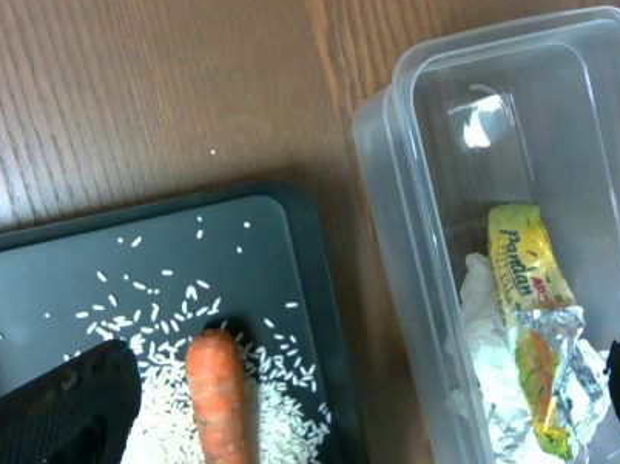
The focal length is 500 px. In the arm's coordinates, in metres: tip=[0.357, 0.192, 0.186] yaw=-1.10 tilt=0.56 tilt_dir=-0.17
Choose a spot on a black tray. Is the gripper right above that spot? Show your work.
Black tray: at (28, 279)
Spot straight below the gripper: (242, 242)
Offset right in the image ~ -0.103 m
Offset up in the image ~ -0.016 m
Image right, in the arm's axes = (cos(yaw), sin(yaw)) = (cos(-1.10), sin(-1.10)) = (0.454, -0.891)
Image up, in the arm's axes = (-sin(yaw), cos(yaw)) = (0.891, 0.454)
Move = offset right * image right + offset up * image up = -0.103 * (0.454, -0.891) + (-0.016) * (0.891, 0.454) = (-0.061, 0.085) m
Goal = tip + move = (0.357, 0.192) + (-0.061, 0.085) = (0.296, 0.277) m
Length of the move = sqrt((-0.061)**2 + 0.085**2) = 0.105 m
Lined up (within 0.02 m)? 0.105 >= 0.02, so no
